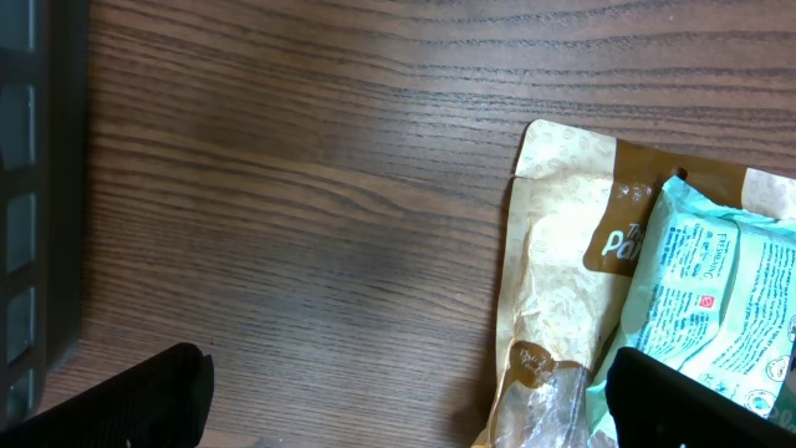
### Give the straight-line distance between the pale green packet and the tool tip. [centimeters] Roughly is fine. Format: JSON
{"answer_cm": 16}

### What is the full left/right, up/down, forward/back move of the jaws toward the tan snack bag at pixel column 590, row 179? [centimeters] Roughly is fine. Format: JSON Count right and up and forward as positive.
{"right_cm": 9, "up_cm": 1, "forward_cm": 11}

